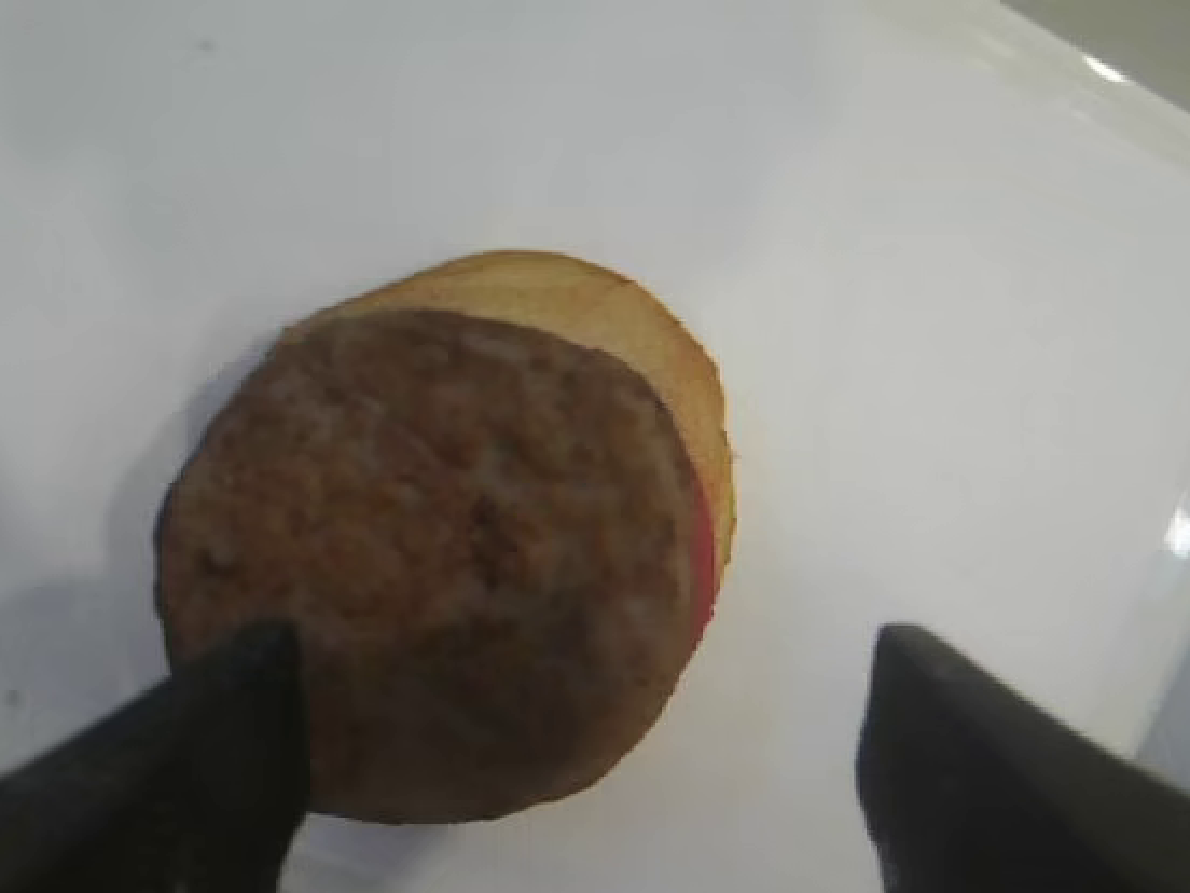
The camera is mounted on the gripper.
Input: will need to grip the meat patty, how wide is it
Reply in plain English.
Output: Around 8.9 cm across.
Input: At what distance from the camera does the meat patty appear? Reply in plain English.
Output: I'd say 17.1 cm.
